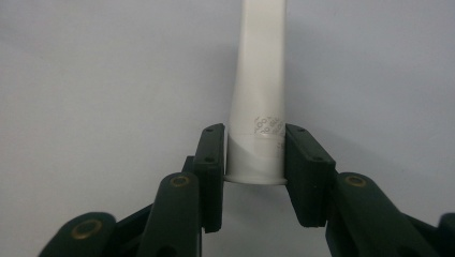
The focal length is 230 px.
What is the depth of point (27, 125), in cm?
14.2
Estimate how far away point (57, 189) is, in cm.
13.5
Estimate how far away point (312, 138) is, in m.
0.083
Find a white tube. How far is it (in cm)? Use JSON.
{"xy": [254, 167], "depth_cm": 8.4}
